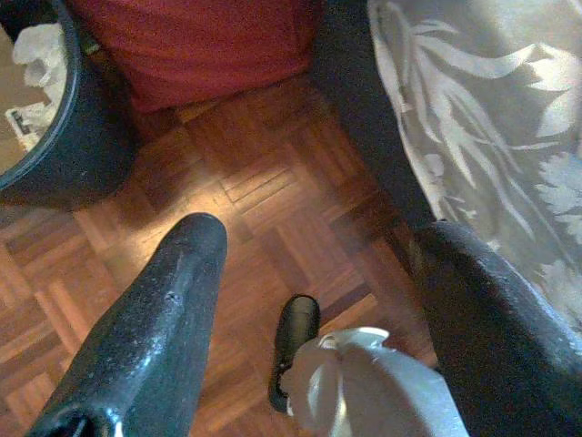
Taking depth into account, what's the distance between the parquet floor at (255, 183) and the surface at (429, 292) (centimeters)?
I'd say 58.7cm.
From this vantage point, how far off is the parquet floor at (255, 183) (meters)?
Its depth is about 0.666m.
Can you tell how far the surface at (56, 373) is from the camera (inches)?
That's 24.9in.
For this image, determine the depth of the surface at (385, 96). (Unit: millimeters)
Close to 462mm.
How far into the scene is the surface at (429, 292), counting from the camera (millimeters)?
The depth is 93mm.
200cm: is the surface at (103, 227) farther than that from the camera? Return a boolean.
false
